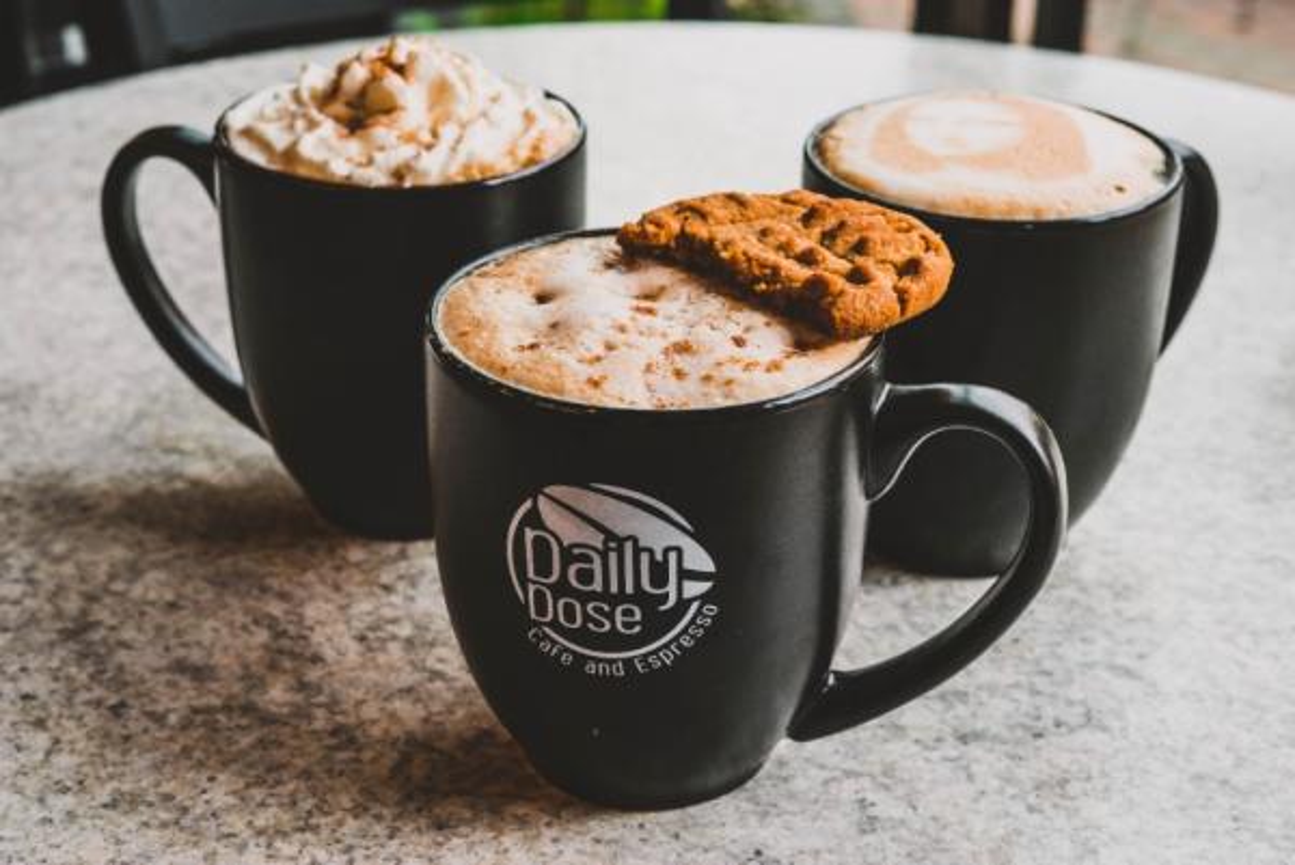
distance from the mug with latte art foam at (1024, 287) to the foamy coffee drink at (626, 331) is roughly 11.5 centimeters
distance from the whipped cream swirl at (402, 119) to the mug with logo at (693, 564) is roughly 16.5 centimeters
For the mug with latte art foam at (1024, 287), the width is 9.9 centimeters.
The distance from the camera to the mug with logo at (693, 564) is 48.0 centimeters.
In camera coordinates, the mug with latte art foam at (1024, 287) has a depth of 55.6 centimeters.
Measured across, the mug with whipped cream at (352, 253) comes to 8.5 centimeters.
